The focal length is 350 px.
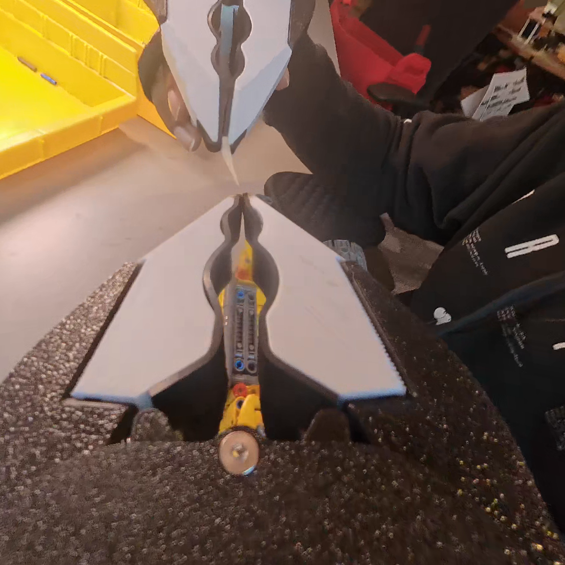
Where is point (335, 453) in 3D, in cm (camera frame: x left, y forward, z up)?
(-0.7, 5.8, -2.5)

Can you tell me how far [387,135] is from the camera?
0.390 metres

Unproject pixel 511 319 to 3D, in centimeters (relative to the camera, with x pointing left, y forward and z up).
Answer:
(-17.2, 29.3, -2.3)

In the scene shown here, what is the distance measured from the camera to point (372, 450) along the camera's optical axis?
5.9cm

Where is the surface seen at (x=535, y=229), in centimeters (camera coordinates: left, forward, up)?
(-20.5, 30.5, 4.9)

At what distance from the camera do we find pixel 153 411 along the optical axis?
6.3 cm

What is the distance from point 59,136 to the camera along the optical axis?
30.8 cm

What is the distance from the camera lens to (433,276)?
369 millimetres

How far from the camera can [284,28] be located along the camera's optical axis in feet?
0.497

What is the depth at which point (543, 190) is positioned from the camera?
305mm

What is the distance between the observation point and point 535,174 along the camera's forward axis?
32.4cm

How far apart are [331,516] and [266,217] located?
0.273ft

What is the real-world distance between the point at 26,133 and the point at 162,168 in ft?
0.500

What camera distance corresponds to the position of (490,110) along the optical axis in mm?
2747
